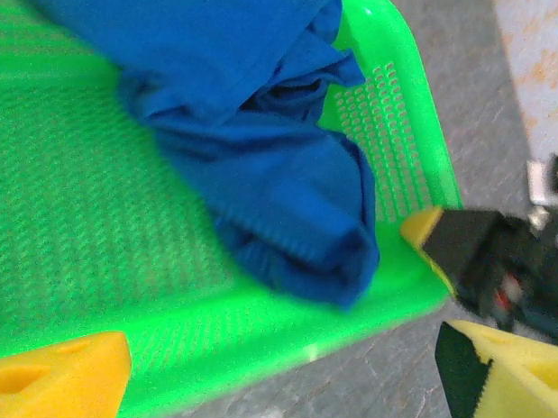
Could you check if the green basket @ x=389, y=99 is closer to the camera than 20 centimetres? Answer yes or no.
no
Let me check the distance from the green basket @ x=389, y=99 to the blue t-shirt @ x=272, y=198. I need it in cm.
13.9 centimetres
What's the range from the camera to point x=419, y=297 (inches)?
9.9 inches
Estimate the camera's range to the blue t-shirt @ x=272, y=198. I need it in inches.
9.1 inches
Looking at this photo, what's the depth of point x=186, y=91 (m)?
0.205 metres
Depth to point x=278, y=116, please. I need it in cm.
24.3 centimetres
